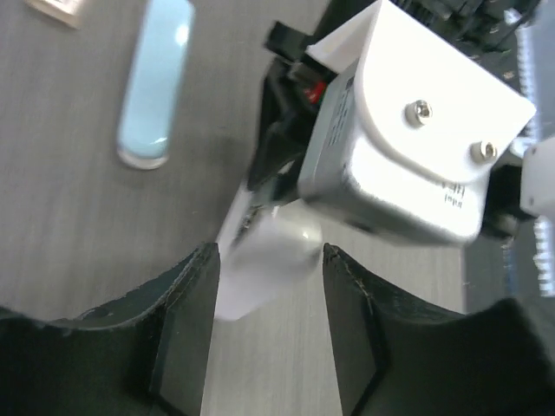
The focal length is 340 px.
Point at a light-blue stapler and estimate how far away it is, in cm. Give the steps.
Pixel: (156, 86)
Edge pixels: (128, 78), (178, 87)
Apparent span = sqrt((178 - 128)^2 + (87 - 78)^2) = 51 px
Real span: about 2.9 cm
Depth = focal length * real span / apparent span = 340 * 2.9 / 51 = 19.3 cm
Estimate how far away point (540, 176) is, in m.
0.084
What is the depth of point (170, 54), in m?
0.204
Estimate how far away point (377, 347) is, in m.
0.070
